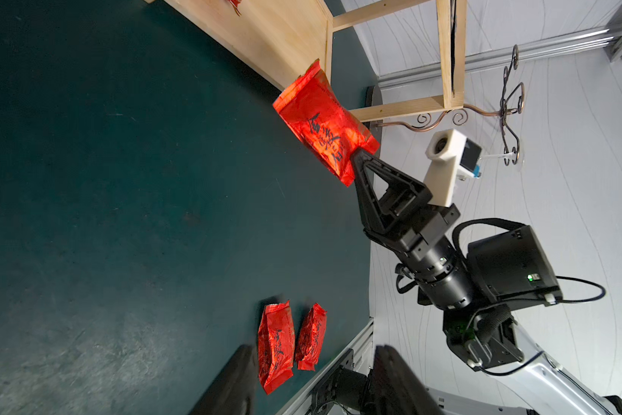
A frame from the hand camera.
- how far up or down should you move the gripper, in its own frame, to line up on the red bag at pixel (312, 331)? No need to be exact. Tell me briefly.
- You'd move 10in down.
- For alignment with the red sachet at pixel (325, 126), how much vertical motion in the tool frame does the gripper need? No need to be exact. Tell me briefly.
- Just 2in up.
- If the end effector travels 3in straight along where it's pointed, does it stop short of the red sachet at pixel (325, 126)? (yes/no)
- yes
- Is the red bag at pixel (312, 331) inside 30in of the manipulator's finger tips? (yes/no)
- yes
